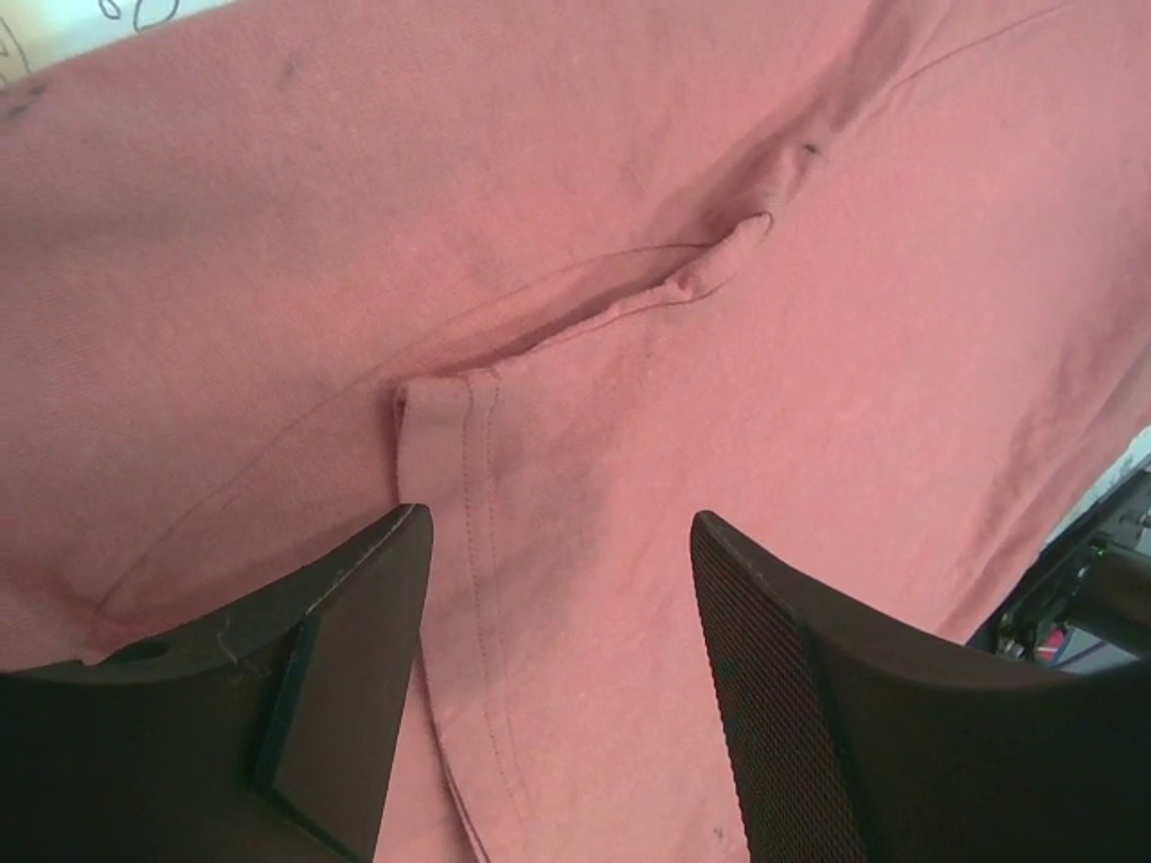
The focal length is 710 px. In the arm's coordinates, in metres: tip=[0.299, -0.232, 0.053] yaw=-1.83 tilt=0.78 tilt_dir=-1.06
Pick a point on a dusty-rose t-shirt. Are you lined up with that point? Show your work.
Dusty-rose t-shirt: at (572, 277)
Where the gripper would land if lowered straight down: (487, 476)
Gap right in the picture ≈ 0.024 m
Gap up in the picture ≈ 0.046 m
Picture right, in the arm's axes = (cos(yaw), sin(yaw)) = (cos(-1.83), sin(-1.83)) = (-0.256, -0.967)
Picture up, in the arm's axes = (-sin(yaw), cos(yaw)) = (0.967, -0.256)
Move = gap right · picture right + gap up · picture up = 0.024 · (-0.256, -0.967) + 0.046 · (0.967, -0.256) = (0.038, -0.035) m
Goal = tip + move = (0.299, -0.232) + (0.038, -0.035) = (0.337, -0.267) m
Length of the move = √(0.038² + (-0.035)²) = 0.052 m
Lined up (within 0.02 m)? 0.052 ≥ 0.02, so no
